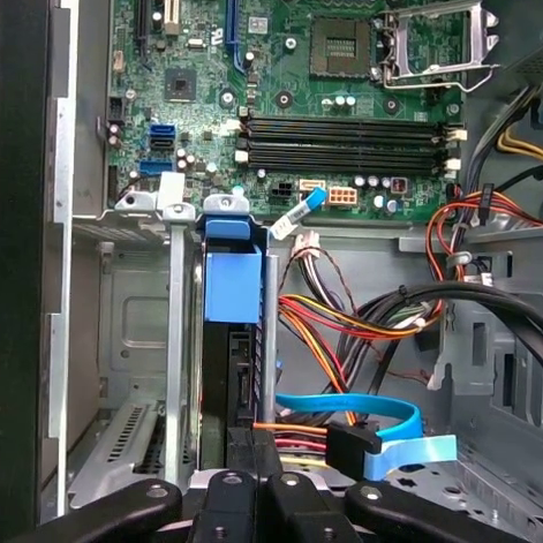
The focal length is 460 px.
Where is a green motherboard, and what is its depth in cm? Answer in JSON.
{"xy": [259, 76], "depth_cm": 31.2}
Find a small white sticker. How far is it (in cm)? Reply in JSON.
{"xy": [257, 23], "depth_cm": 31.2}
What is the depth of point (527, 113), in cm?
32.7
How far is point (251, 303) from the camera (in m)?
0.172
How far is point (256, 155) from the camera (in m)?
0.306
